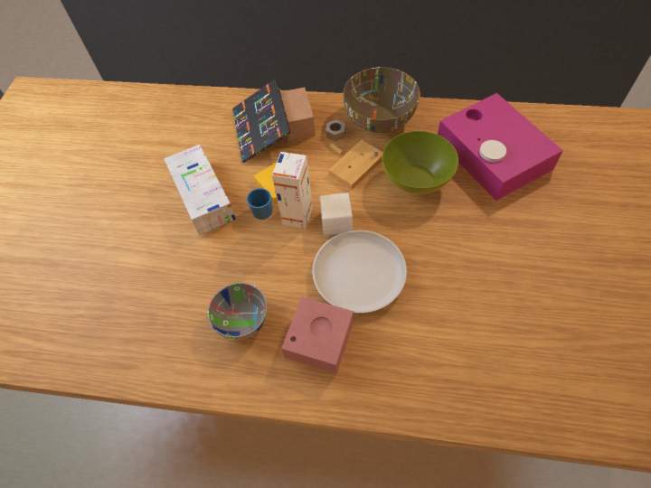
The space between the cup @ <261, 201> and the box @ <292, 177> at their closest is 2.5 centimeters.
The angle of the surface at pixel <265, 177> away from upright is 90 degrees.
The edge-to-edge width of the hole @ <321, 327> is 3.4 centimeters.
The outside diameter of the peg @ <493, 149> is 4.7 centimeters.
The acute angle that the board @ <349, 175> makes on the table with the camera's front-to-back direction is 46 degrees.
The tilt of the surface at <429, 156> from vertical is 41 degrees.
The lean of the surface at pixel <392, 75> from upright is 7 degrees.
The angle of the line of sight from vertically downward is 32 degrees.
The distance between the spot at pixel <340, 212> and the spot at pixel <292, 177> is 11.9 centimeters.
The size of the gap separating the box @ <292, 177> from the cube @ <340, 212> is 1.8 centimeters.
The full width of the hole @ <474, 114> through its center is 3.2 centimeters.
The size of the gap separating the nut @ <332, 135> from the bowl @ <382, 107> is 1.6 centimeters.
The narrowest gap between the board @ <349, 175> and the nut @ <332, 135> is 4.0 centimeters.
